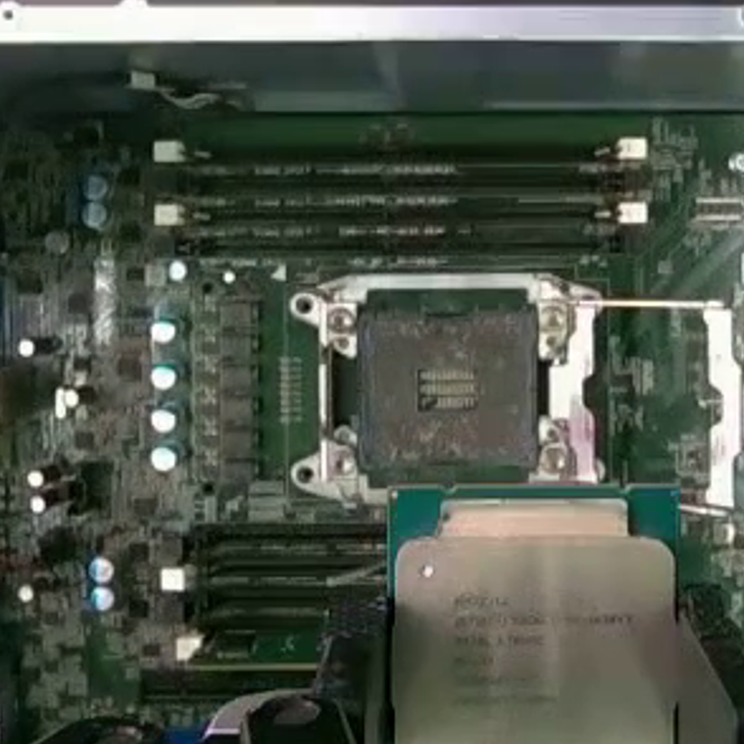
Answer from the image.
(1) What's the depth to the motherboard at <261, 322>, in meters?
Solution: Maybe 0.333 meters.
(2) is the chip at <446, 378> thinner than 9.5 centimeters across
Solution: Yes.
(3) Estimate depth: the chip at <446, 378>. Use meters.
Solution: That's 0.333 meters.
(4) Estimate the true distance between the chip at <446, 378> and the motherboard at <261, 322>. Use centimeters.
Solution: They're about 6.4 centimeters apart.
